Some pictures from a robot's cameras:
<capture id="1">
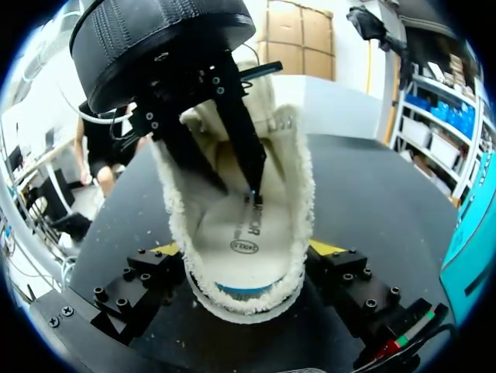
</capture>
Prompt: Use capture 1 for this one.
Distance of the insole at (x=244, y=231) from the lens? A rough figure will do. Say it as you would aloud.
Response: four inches

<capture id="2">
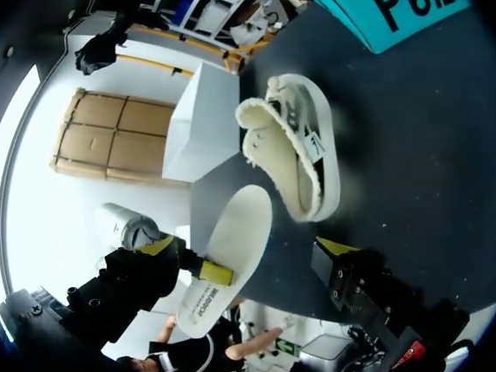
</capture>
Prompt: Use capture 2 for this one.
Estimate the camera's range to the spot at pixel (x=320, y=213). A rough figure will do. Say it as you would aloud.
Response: nine inches

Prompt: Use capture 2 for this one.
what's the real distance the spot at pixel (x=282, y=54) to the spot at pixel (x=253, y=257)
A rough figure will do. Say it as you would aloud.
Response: eighteen inches

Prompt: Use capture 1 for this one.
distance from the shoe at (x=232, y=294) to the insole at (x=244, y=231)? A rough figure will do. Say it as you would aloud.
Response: two inches

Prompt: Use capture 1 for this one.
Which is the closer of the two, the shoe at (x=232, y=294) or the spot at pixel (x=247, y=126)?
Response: the shoe at (x=232, y=294)

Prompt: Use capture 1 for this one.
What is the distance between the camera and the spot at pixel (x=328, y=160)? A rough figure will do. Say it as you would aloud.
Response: ten inches

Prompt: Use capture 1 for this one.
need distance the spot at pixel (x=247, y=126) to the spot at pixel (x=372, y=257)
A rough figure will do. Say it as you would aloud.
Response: six inches

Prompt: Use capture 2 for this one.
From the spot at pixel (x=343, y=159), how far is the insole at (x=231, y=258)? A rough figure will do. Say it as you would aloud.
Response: eight inches

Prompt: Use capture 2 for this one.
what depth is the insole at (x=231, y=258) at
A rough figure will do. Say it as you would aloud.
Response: nine inches

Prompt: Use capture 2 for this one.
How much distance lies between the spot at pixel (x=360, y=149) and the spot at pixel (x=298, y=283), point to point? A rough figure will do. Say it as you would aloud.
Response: nine inches

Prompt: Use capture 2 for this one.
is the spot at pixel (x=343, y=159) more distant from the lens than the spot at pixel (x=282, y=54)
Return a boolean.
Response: false

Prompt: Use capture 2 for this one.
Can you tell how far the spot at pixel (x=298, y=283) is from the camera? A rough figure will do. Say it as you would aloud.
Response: eleven inches

